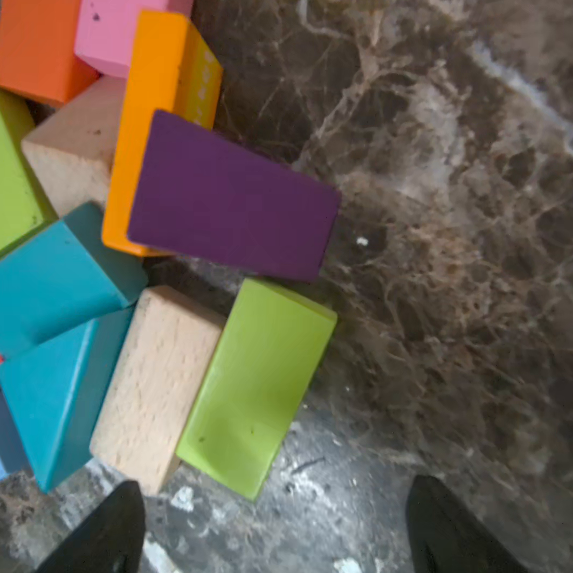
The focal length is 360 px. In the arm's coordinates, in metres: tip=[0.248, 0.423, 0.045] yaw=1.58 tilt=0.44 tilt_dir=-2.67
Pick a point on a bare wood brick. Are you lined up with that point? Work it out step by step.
Bare wood brick: pixel (154, 384)
Spot straight below the gripper: (298, 441)
Gap right in the picture ~ -0.046 m
Gap up in the picture ~ 0.019 m
Picture right, in the arm's axes = (cos(yaw), sin(yaw)) = (cos(1.58), sin(1.58)) = (-0.009, 1.000)
Picture up, in the arm's axes = (-sin(yaw), cos(yaw)) = (-1.000, -0.009)
Move = gap right * picture right + gap up * picture up = -0.046 * (-0.009, 1.000) + 0.019 * (-1.000, -0.009) = (-0.019, -0.046) m
Target = tip + move = (0.248, 0.423) + (-0.019, -0.046) = (0.229, 0.377) m
Distance to move = sqrt((-0.019)**2 + (-0.046)**2) = 0.050 m
Lined up (within 0.02 m)? 0.050 >= 0.02, so no
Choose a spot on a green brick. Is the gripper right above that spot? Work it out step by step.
Green brick: pixel (254, 386)
Spot straight below the gripper: (298, 441)
Gap right in the picture ~ -0.012 m
Gap up in the picture ~ 0.022 m
Picture right, in the arm's axes = (cos(yaw), sin(yaw)) = (cos(1.58), sin(1.58)) = (-0.009, 1.000)
Picture up, in the arm's axes = (-sin(yaw), cos(yaw)) = (-1.000, -0.009)
Move = gap right * picture right + gap up * picture up = -0.012 * (-0.009, 1.000) + 0.022 * (-1.000, -0.009) = (-0.022, -0.012) m
Target = tip + move = (0.248, 0.423) + (-0.022, -0.012) = (0.226, 0.411) m
Distance to move = sqrt((-0.022)**2 + (-0.012)**2) = 0.025 m
Lined up (within 0.02 m)? 0.025 >= 0.02, so no
